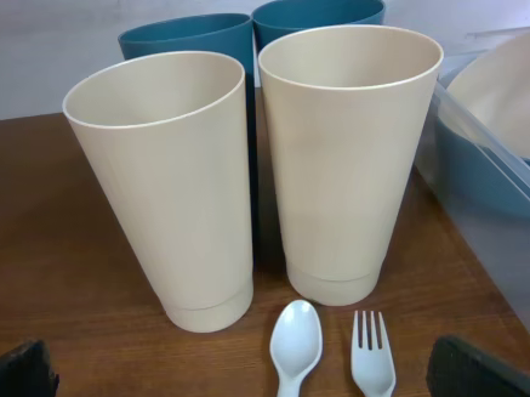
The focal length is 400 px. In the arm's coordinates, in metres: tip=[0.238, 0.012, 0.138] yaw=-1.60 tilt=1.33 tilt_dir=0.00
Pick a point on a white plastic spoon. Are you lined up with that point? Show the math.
White plastic spoon: pixel (296, 339)
Going straight down, the gripper lands: below the image
Error right in the image ≈ 0.019 m
Error up in the image ≈ 0.097 m
Image right, in the arm's axes = (cos(yaw), sin(yaw)) = (cos(-1.60), sin(-1.60)) = (-0.029, -1.000)
Image up, in the arm's axes = (-sin(yaw), cos(yaw)) = (1.000, -0.029)
Move = error right * image right + error up * image up = 0.019 * (-0.029, -1.000) + 0.097 * (1.000, -0.029) = (0.096, -0.022) m
Target = tip + move = (0.238, 0.012) + (0.096, -0.022) = (0.334, -0.010) m
Length of the move = sqrt(0.096^2 + (-0.022)^2) = 0.098 m
Lined up (within 0.02 m)? 0.098 >= 0.02, so no
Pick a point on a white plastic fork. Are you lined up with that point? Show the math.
White plastic fork: pixel (371, 357)
Going straight down, the gripper lands: below the image
Error right in the image ≈ 0.066 m
Error up in the image ≈ 0.082 m
Image right, in the arm's axes = (cos(yaw), sin(yaw)) = (cos(-1.60), sin(-1.60)) = (-0.029, -1.000)
Image up, in the arm's axes = (-sin(yaw), cos(yaw)) = (1.000, -0.029)
Move = error right * image right + error up * image up = 0.066 * (-0.029, -1.000) + 0.082 * (1.000, -0.029) = (0.080, -0.068) m
Target = tip + move = (0.238, 0.012) + (0.080, -0.068) = (0.318, -0.056) m
Length of the move = sqrt(0.080^2 + (-0.068)^2) = 0.105 m
Lined up (within 0.02 m)? 0.105 >= 0.02, so no
